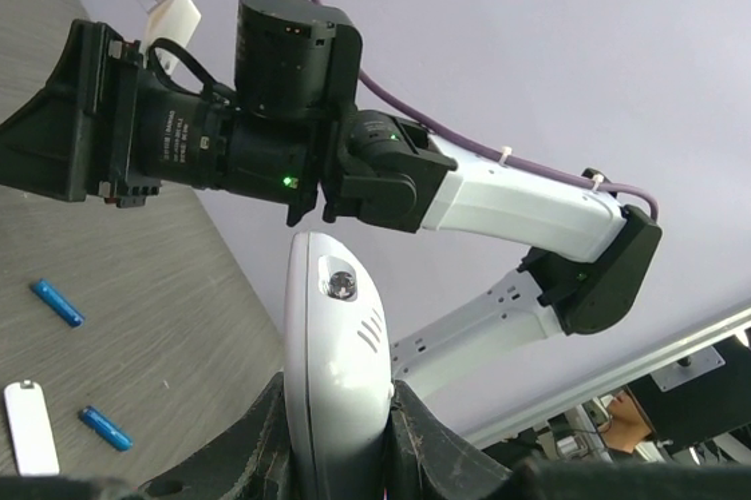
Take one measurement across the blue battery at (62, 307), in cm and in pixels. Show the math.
True size ≈ 4.1 cm
Opposite edges: (37, 283), (79, 324)
Size in pixels = √((79 − 37)² + (324 − 283)²) = 59 px
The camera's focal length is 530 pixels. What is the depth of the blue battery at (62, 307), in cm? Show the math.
Distance = focal length × true size / size in pixels = 530 × 4.1 / 59 = 36.8 cm
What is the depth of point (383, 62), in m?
0.750
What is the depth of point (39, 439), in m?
0.318
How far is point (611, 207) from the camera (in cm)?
41.8
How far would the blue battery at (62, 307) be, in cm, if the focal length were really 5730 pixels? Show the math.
Distance = focal length × true size / size in pixels = 5730 × 4.1 / 59 = 398.2 cm
